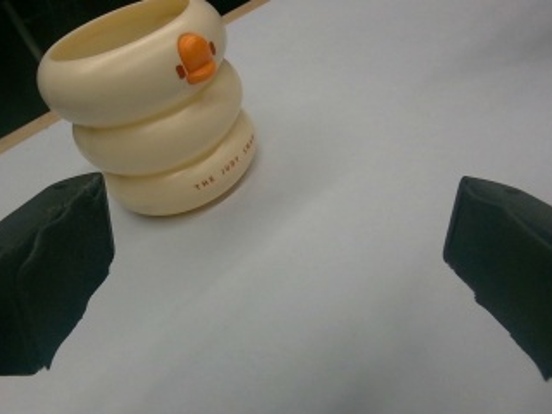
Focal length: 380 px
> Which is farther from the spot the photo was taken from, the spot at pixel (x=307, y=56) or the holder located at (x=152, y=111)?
the spot at pixel (x=307, y=56)
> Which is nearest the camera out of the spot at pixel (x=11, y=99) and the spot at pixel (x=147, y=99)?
the spot at pixel (x=147, y=99)
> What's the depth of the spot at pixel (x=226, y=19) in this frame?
524 mm
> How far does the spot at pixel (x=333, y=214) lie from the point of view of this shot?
198 mm
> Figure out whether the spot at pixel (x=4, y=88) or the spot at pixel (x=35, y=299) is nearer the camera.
the spot at pixel (x=35, y=299)
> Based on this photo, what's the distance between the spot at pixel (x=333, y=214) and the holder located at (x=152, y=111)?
104 mm
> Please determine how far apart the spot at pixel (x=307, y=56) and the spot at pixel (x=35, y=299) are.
328 mm
